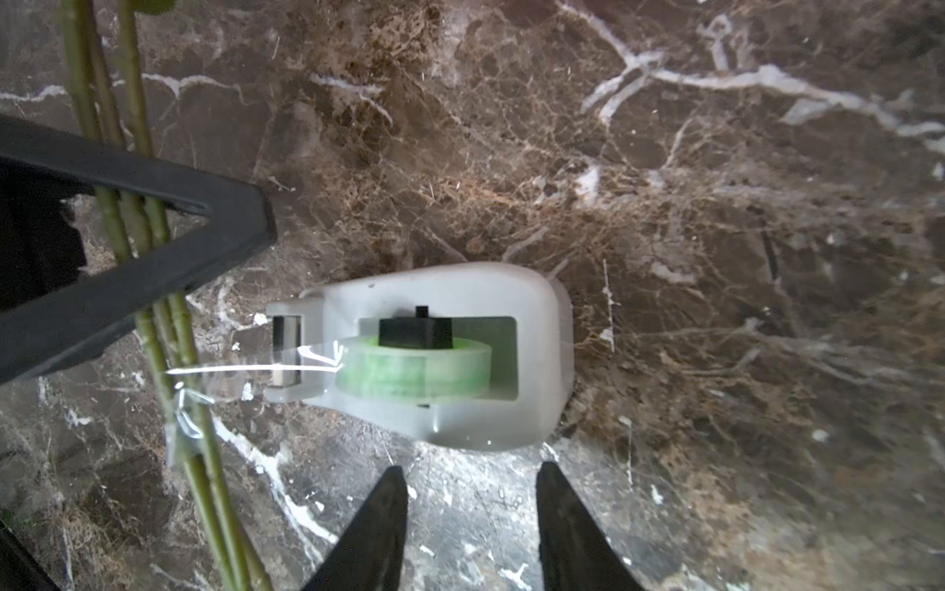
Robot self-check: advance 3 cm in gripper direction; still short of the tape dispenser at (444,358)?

No.

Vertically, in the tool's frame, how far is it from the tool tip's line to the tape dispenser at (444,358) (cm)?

Up 2.9 cm.

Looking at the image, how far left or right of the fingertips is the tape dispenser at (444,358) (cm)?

Left 0.8 cm.

